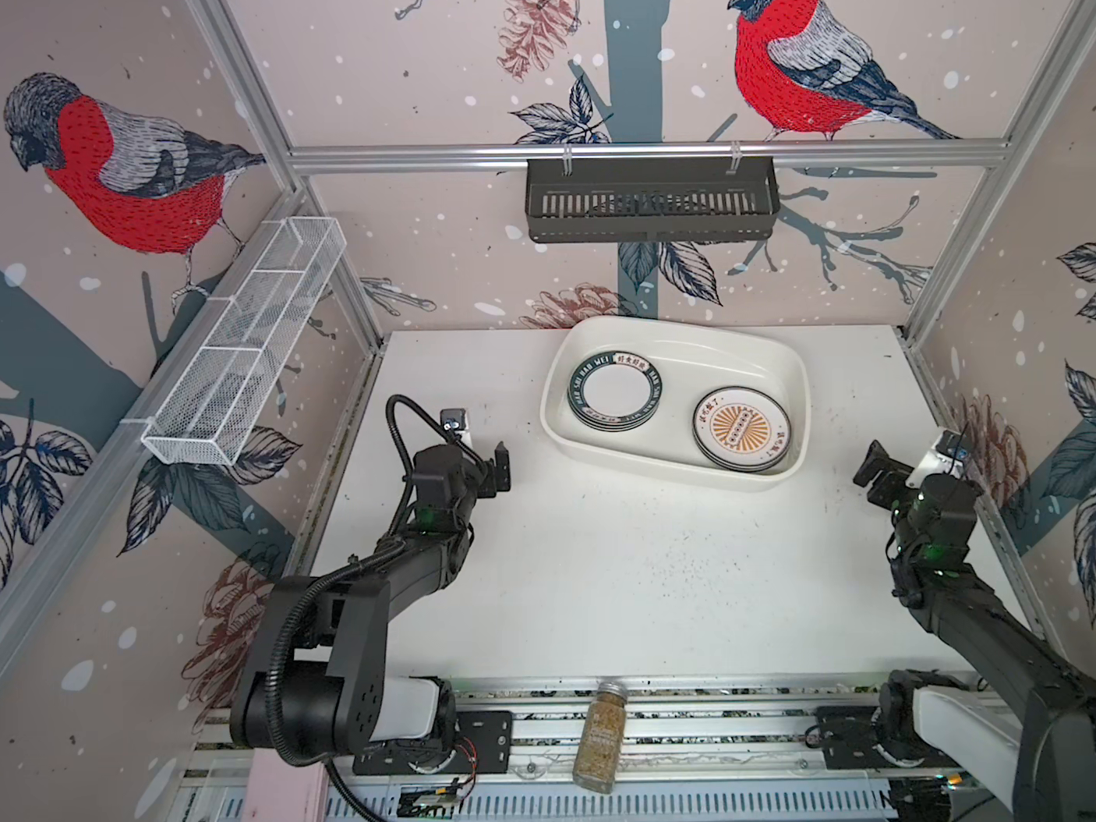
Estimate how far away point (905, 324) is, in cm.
125.7
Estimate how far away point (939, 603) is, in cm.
61.0
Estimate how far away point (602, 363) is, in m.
1.146
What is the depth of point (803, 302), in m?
1.226
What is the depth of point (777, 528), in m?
0.956
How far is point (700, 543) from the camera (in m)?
0.932
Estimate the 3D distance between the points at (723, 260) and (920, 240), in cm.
37.7
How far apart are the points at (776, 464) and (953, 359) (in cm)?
45.5
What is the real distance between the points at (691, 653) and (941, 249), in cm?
88.6
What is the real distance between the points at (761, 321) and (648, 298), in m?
0.260
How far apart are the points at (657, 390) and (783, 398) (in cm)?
24.7
